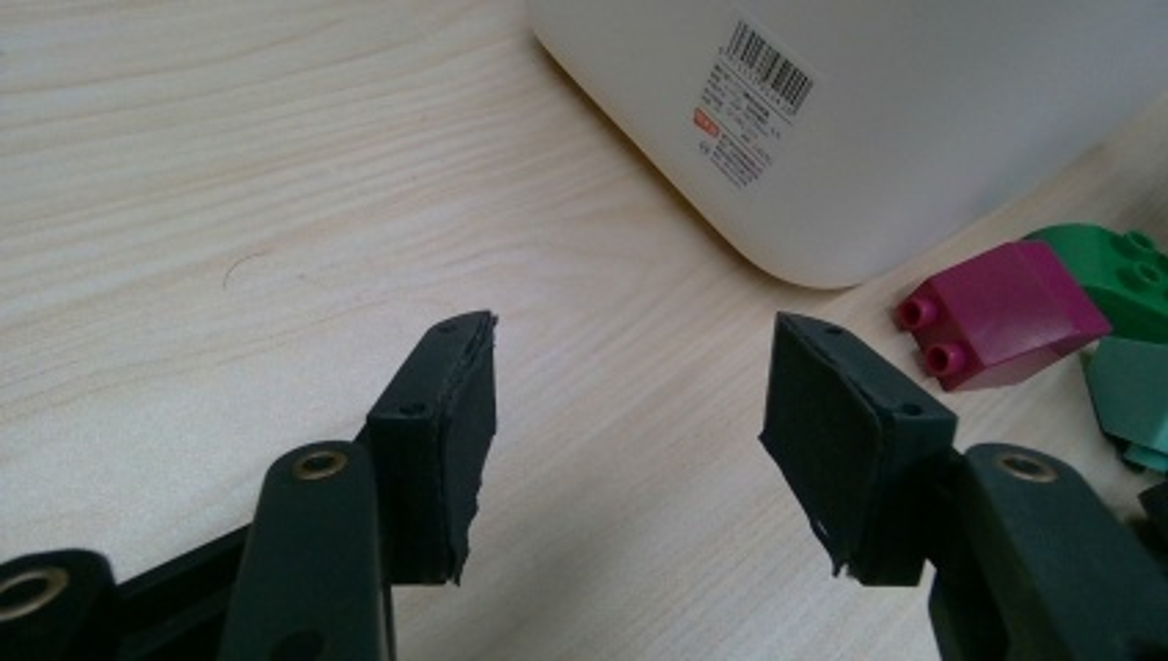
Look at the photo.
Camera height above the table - 131mm
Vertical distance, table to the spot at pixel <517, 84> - 0mm
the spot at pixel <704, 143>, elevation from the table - 32mm
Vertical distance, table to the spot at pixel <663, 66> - 42mm
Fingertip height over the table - 38mm
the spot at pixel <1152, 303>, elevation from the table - 19mm
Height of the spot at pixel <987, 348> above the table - 18mm
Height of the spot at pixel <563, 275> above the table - 0mm
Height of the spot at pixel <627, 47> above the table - 38mm
